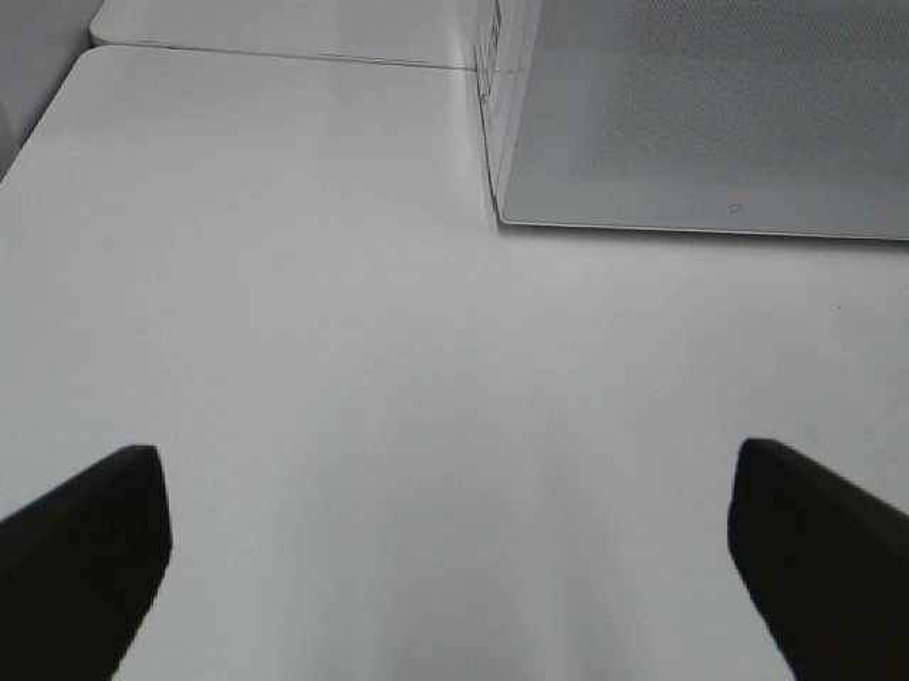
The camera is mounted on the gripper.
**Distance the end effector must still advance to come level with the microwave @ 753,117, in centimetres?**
38.1 centimetres

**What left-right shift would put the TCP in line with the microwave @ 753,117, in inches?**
8.1 inches right

